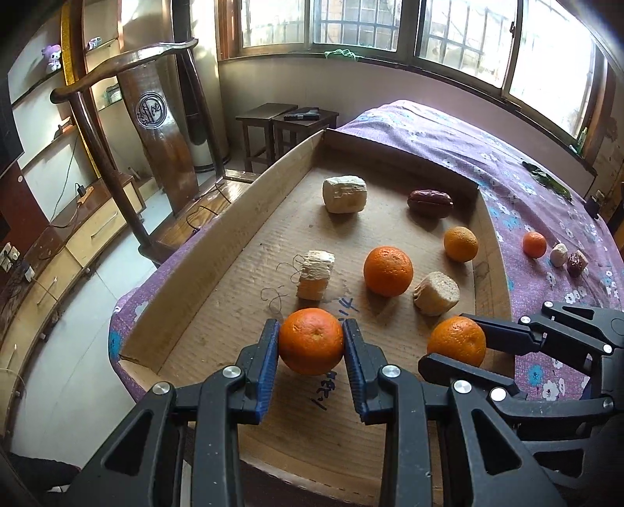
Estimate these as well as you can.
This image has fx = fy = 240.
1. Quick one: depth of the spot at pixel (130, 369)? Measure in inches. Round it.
3 inches.
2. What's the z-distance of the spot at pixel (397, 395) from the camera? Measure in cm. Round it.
7 centimeters.
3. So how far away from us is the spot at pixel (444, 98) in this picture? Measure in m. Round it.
0.94 meters.
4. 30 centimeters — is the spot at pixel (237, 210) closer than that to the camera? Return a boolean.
True
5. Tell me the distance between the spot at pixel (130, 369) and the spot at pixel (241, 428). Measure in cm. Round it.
7 centimeters.
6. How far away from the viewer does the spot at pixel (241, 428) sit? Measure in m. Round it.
0.11 meters.
